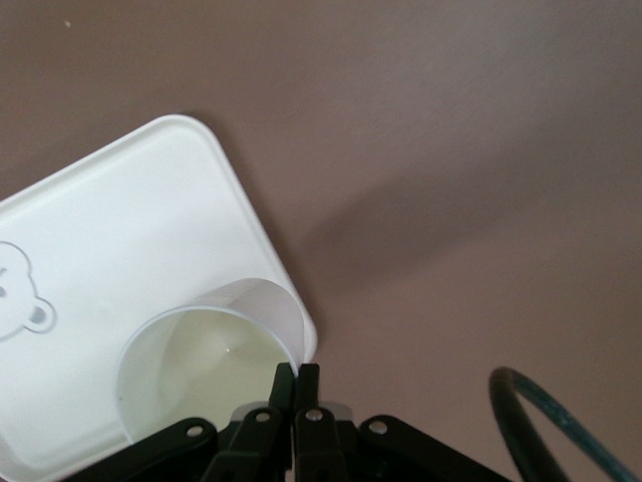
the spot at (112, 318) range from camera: 31.4 cm
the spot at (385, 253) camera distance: 30.8 cm
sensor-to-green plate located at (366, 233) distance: Not in view
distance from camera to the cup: 20.1 cm
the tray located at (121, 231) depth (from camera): 29.9 cm
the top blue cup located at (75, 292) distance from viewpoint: Not found
